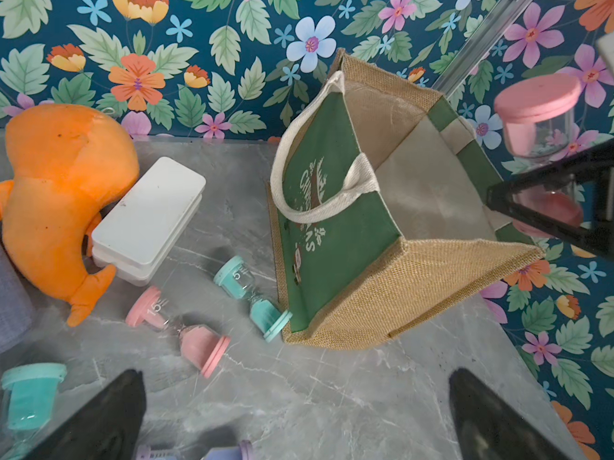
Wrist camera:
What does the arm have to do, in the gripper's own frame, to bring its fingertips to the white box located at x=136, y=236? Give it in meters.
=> The fingertips will meet the white box located at x=136, y=236 after a gripper-frame move of 0.18 meters to the left, 0.09 meters down and 0.22 meters forward.
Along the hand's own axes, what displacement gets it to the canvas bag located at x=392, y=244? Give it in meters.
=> It's 0.07 meters to the right, 0.05 meters down and 0.15 meters forward.
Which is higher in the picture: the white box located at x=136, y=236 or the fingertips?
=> In the picture, the white box located at x=136, y=236 appears higher than the fingertips.
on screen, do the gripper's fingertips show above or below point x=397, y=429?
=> The gripper's fingertips appear above point x=397, y=429 in the image.
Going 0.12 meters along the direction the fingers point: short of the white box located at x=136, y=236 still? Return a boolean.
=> true
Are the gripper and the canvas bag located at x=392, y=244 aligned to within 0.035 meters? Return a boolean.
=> false
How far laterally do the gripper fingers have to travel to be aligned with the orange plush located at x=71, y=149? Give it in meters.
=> Looks like 0.23 meters to the left.
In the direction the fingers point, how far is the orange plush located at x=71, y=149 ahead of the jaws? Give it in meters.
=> That'd be 0.25 meters.
